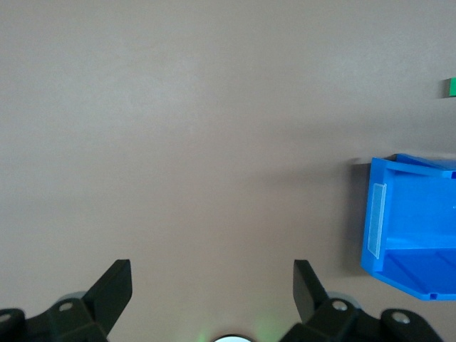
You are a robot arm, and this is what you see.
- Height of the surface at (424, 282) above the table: 10.0 centimetres
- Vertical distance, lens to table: 57.7 centimetres
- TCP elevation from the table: 43.2 centimetres
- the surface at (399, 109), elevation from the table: 0.0 centimetres
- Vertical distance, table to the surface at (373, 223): 3.7 centimetres
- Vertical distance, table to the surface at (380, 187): 4.8 centimetres
